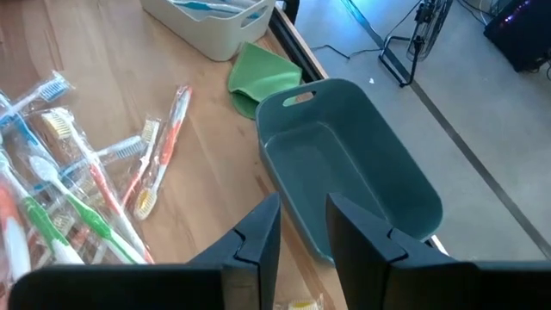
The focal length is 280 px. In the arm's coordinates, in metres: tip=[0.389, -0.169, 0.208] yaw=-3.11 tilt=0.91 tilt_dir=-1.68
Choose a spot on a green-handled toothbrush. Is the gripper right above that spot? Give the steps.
Green-handled toothbrush: pixel (45, 170)
Going straight down, the gripper lands at: (256, 277)
Offset right in the image ≈ -0.209 m
Offset up in the image ≈ 0.082 m
Image right, in the arm's axes = (cos(yaw), sin(yaw)) = (cos(-3.11), sin(-3.11)) = (-1.000, -0.032)
Image up, in the arm's axes = (-sin(yaw), cos(yaw)) = (0.032, -1.000)
Move = offset right · image right + offset up · image up = -0.209 · (-1.000, -0.032) + 0.082 · (0.032, -1.000) = (0.212, -0.075) m
Goal = tip + move = (0.389, -0.169) + (0.212, -0.075) = (0.601, -0.244) m
Length of the move = √(0.212² + (-0.075)²) = 0.225 m
Lined up (within 0.02 m)? 0.225 ≥ 0.02, so no
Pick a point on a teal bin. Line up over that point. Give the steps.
Teal bin: pixel (333, 151)
Going straight down, the gripper lands at: (256, 277)
Offset right in the image ≈ 0.098 m
Offset up in the image ≈ 0.161 m
Image right, in the arm's axes = (cos(yaw), sin(yaw)) = (cos(-3.11), sin(-3.11)) = (-1.000, -0.032)
Image up, in the arm's axes = (-sin(yaw), cos(yaw)) = (0.032, -1.000)
Move = offset right · image right + offset up · image up = 0.098 · (-1.000, -0.032) + 0.161 · (0.032, -1.000) = (-0.093, -0.164) m
Goal = tip + move = (0.389, -0.169) + (-0.093, -0.164) = (0.296, -0.333) m
Length of the move = √((-0.093)² + (-0.164)²) = 0.189 m
Lined up to begin with (within 0.02 m)? 0.189 ≥ 0.02, so no
